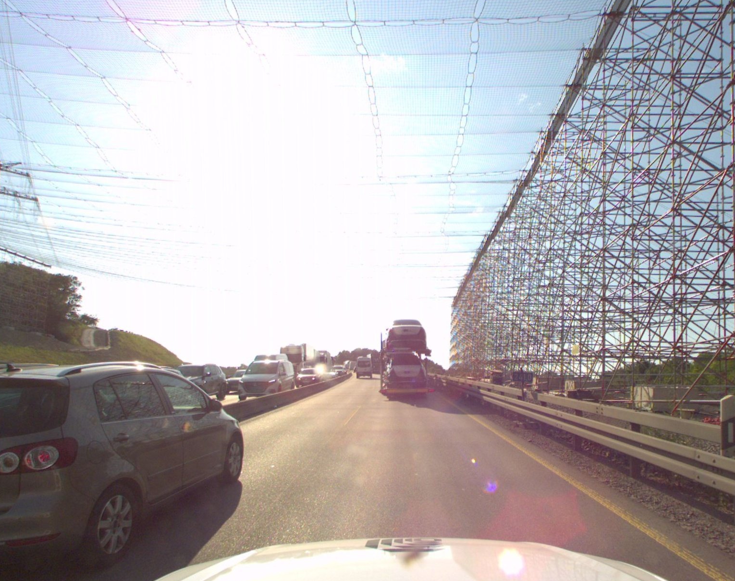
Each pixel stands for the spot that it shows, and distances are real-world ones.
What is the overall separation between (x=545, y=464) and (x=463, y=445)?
2.01 metres

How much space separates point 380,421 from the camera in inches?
496

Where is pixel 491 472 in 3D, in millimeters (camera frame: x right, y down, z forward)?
(1778, 2526, 6262)

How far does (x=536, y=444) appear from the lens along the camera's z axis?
8.46m

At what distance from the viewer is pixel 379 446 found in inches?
339

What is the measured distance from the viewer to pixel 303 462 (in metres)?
7.20

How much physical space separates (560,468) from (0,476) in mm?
6212

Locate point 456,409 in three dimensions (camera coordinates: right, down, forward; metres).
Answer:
(3.15, 4.04, 15.76)

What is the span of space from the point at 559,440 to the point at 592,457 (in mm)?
1876

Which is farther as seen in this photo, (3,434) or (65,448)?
(65,448)

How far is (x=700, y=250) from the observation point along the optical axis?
18.1m

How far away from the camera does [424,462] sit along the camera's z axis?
276 inches

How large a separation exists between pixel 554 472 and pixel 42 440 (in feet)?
18.9

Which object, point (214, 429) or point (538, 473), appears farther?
point (538, 473)

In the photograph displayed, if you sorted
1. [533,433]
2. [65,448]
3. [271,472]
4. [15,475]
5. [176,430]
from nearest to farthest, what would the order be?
[15,475]
[65,448]
[176,430]
[271,472]
[533,433]

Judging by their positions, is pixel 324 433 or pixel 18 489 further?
pixel 324 433

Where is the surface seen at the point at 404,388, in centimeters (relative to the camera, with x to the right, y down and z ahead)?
(190, 471, 2255)

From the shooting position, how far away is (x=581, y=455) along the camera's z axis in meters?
7.25

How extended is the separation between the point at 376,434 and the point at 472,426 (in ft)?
8.76

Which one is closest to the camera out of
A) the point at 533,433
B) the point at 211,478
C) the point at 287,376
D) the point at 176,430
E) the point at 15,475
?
the point at 15,475

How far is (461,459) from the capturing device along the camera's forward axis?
7.09 metres

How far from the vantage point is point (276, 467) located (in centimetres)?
681

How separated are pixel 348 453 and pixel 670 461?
4.99 metres
